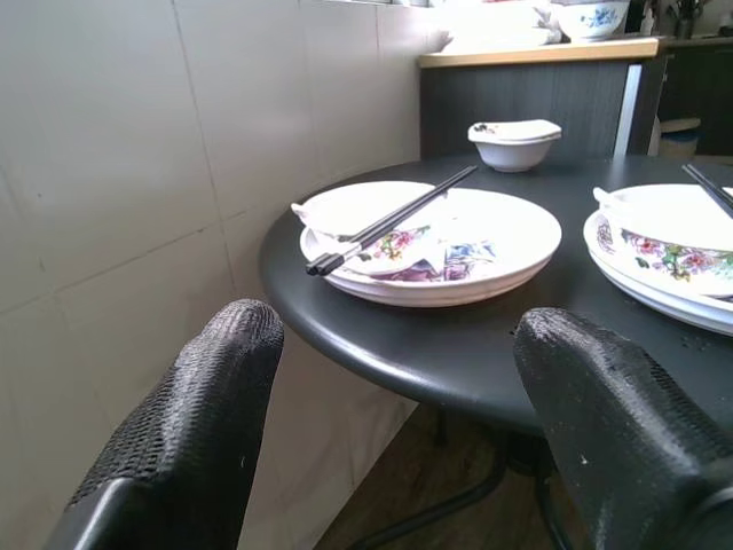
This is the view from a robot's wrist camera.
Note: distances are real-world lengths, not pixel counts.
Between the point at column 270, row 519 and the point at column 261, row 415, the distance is 77.2cm.
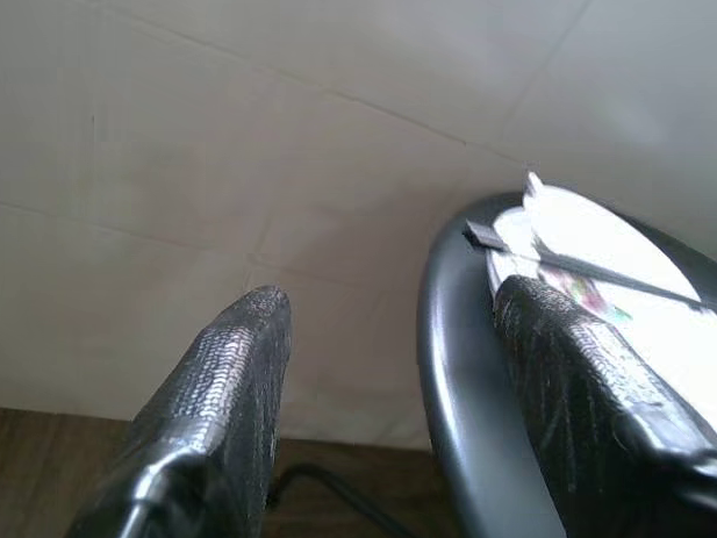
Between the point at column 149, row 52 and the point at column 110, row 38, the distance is 2.9cm.
